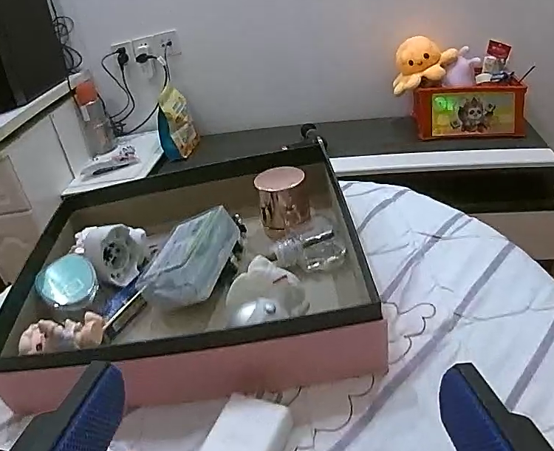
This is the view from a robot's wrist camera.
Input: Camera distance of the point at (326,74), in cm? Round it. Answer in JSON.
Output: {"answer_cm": 141}
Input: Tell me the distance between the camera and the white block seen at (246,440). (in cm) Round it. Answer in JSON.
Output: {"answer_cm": 23}
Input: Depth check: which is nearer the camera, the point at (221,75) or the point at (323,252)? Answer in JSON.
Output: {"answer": "point at (323,252)"}
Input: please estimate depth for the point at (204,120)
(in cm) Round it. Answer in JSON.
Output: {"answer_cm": 155}
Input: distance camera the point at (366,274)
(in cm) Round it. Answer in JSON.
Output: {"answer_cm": 27}
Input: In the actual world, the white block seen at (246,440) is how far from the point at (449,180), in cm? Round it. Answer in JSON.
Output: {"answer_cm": 106}
